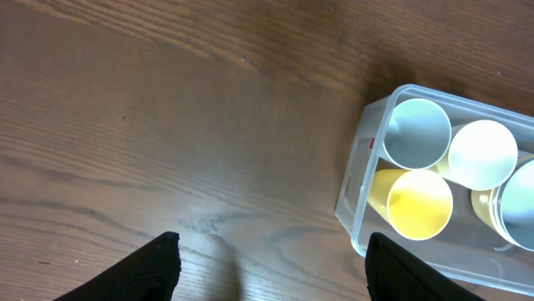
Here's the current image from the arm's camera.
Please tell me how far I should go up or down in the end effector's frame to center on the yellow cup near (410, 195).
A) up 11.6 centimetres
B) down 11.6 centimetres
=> B) down 11.6 centimetres
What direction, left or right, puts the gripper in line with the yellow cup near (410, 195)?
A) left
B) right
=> B) right
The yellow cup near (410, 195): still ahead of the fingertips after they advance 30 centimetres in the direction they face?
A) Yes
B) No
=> B) No
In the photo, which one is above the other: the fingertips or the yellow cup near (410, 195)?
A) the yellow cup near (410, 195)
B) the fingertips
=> A) the yellow cup near (410, 195)
